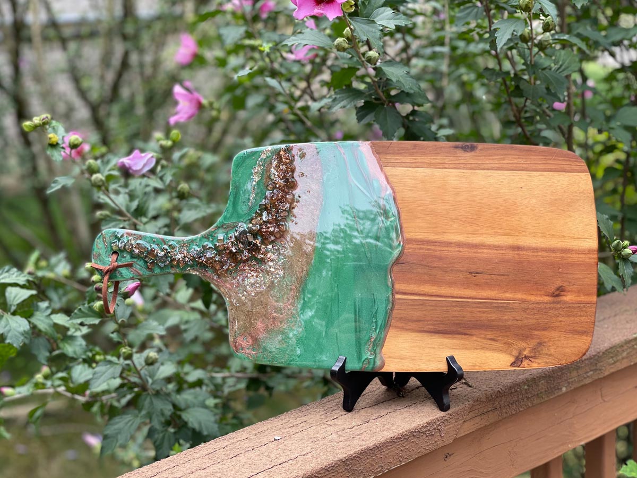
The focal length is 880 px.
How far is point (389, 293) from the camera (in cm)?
77.1
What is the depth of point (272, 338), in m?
0.78
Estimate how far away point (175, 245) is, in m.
0.79
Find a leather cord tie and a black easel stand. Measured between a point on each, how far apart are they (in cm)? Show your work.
Leather cord tie: at (105, 281), depth ≈ 79.1 cm
Black easel stand: at (397, 382), depth ≈ 81.9 cm
Difference across the image ≈ 28.0 cm
Depth difference = 81.9 − 79.1 = 2.8 cm
Total distance = √(difference across the image² + depth difference²) = √(28.0² + 2.8²) = 28.1 cm
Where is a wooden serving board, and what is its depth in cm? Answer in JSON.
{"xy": [395, 256], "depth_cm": 77.1}
